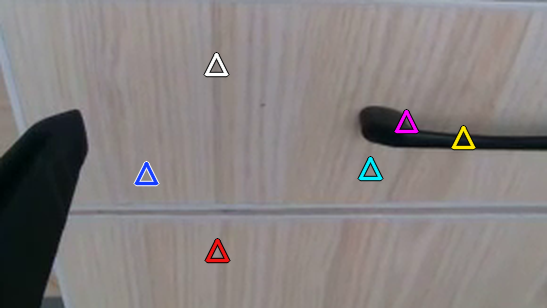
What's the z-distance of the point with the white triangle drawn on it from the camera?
The depth is 10.5 in.
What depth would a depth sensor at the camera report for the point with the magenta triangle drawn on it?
Approximately 11.5 in.
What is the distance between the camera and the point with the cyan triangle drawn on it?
It's roughly 12.4 in from the lens.
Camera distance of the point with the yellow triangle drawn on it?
It's roughly 11.3 in from the lens.
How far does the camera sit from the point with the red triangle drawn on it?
It's about 14.0 in away.
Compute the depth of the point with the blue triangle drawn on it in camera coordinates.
Looks like 12.2 in.
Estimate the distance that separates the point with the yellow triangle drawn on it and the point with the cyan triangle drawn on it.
I get 2.0 in.
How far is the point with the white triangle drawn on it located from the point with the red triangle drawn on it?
~5.1 in
